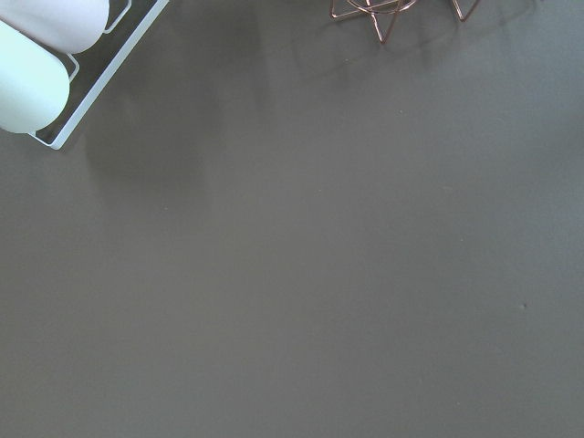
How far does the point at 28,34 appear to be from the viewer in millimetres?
330

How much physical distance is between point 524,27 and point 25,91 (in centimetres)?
47.7

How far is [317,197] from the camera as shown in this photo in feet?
1.397

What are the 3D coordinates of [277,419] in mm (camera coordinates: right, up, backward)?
(-14, -188, -403)

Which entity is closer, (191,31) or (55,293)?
(55,293)

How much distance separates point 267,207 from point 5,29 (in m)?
0.252

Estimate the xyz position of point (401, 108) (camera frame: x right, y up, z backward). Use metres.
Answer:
(0.112, 0.116, -0.436)

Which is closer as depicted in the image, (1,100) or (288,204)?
(1,100)

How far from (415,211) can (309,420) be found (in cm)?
22.7

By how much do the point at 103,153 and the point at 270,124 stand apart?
172 millimetres

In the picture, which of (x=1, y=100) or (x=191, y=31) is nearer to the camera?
(x=1, y=100)

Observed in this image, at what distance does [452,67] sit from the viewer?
1.445ft

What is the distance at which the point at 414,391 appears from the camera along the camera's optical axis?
0.405 metres

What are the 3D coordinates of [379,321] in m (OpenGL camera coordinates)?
(0.084, -0.097, -0.412)

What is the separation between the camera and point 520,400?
1.326ft

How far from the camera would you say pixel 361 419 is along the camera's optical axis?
40.2 centimetres

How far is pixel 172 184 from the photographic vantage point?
42.8 centimetres

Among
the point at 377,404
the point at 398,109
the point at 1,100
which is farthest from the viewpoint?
the point at 398,109

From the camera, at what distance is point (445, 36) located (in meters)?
0.444

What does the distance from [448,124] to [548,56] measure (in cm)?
13.2

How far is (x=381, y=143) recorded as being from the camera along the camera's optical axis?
0.432 m

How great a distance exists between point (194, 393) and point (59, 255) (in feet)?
0.626

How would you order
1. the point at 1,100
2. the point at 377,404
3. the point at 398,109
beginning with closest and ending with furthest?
the point at 1,100 < the point at 377,404 < the point at 398,109
